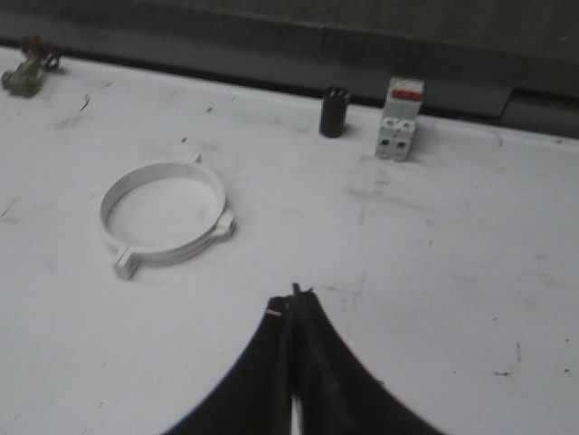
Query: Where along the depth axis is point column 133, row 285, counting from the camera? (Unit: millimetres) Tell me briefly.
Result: In this image, the depth of point column 133, row 285 is roughly 385 mm.
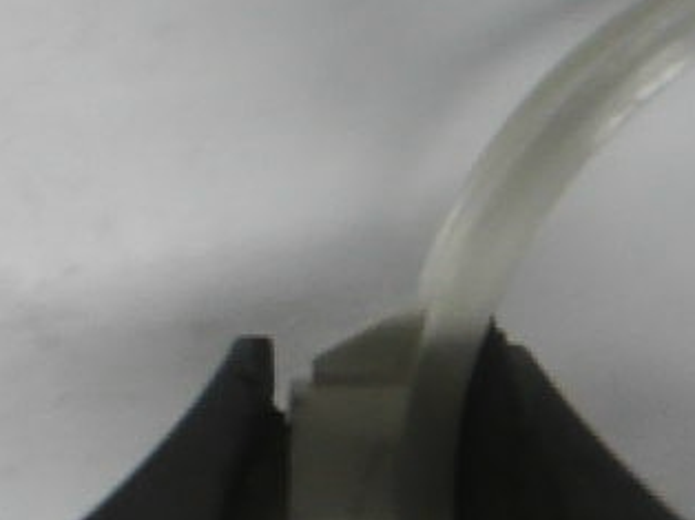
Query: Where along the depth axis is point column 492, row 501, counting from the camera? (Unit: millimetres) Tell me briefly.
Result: In this image, the depth of point column 492, row 501 is roughly 111 mm.
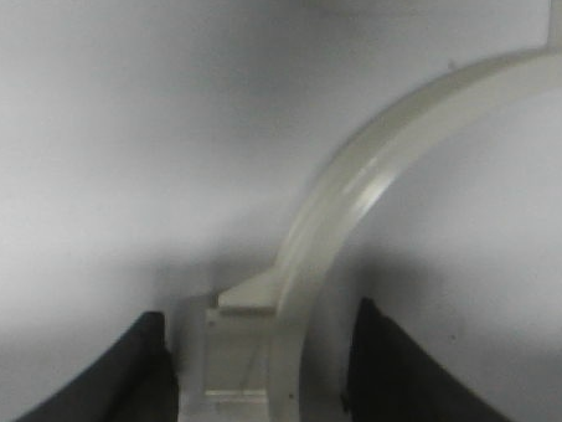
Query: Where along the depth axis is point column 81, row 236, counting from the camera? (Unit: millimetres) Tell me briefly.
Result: In this image, the depth of point column 81, row 236 is roughly 123 mm.
